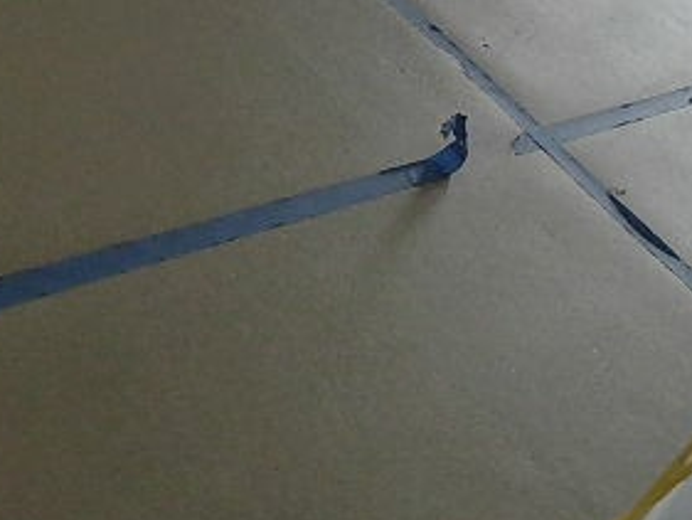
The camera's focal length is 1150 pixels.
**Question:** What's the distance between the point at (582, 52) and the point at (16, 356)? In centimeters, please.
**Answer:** 31.8 centimeters

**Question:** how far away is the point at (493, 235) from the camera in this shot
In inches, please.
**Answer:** 15.8 inches

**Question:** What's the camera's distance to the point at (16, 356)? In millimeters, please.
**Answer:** 302 millimeters

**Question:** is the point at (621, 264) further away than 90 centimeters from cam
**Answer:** Nope

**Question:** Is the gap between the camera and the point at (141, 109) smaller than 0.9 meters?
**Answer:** Yep

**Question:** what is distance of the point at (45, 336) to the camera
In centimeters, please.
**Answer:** 31.0 centimeters

